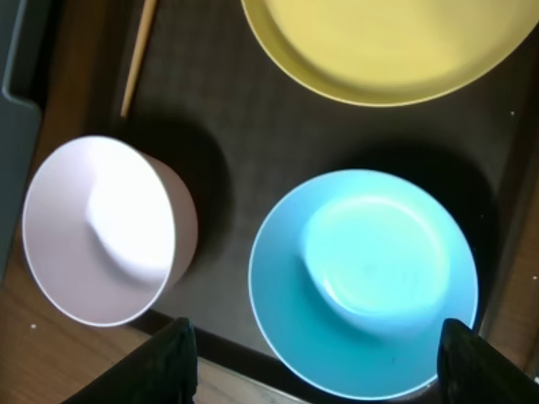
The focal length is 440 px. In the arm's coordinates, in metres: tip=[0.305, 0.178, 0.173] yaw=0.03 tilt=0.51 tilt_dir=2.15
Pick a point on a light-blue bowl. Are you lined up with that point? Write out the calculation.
Light-blue bowl: at (365, 280)
Going straight down, the gripper lands at: (395, 255)
Error right in the image ≈ -0.018 m
Error up in the image ≈ -0.015 m
Image right, in the arm's axes = (cos(yaw), sin(yaw)) = (cos(0.03), sin(0.03)) = (1.000, 0.030)
Image up, in the arm's axes = (-sin(yaw), cos(yaw)) = (-0.030, 1.000)
Move = error right × image right + error up × image up = -0.018 × (1.000, 0.030) + (-0.015) × (-0.030, 1.000) = (-0.018, -0.016) m
Goal = tip + move = (0.305, 0.178) + (-0.018, -0.016) = (0.287, 0.162) m
Distance to move = √((-0.018)² + (-0.016)²) = 0.024 m
Lined up (within 0.02 m)? 0.024 ≥ 0.02, so no
